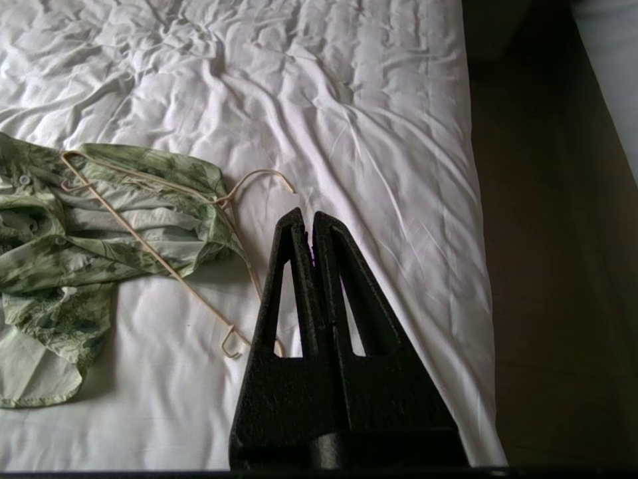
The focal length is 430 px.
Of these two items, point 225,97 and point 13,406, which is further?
point 225,97

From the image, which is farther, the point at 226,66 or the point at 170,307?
the point at 226,66

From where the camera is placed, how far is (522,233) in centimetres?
151.3

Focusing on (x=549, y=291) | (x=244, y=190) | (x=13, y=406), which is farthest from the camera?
(x=549, y=291)

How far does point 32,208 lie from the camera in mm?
486

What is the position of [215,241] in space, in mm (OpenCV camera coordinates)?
(-124, 2, 492)

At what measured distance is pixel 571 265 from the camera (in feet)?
4.727

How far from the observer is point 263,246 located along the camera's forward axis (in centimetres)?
55.5

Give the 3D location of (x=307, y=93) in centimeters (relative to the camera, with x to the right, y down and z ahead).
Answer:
(-2.3, -25.5, 74.5)

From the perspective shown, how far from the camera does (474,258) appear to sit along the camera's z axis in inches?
24.31

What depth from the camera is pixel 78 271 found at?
1.567 feet

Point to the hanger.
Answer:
(151, 246)

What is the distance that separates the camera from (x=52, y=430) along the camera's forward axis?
0.403 metres

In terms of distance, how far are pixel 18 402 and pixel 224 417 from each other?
214 mm

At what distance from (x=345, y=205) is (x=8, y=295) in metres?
0.442

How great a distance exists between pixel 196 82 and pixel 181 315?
0.435 meters

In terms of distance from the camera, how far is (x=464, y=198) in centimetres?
67.5

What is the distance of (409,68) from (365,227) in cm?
39.7
